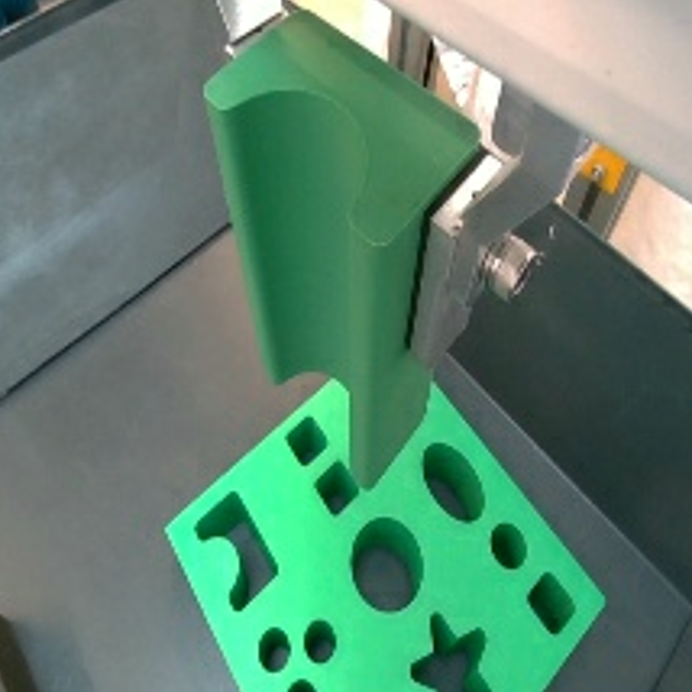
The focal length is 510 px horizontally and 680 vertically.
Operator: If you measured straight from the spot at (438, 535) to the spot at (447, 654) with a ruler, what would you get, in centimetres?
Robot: 6.9cm
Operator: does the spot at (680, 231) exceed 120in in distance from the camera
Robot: no
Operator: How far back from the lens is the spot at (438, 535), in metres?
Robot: 0.378m
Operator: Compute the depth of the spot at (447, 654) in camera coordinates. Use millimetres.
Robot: 379mm
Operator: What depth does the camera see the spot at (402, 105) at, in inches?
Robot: 4.6in
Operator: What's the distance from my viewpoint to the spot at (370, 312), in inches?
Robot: 4.5in
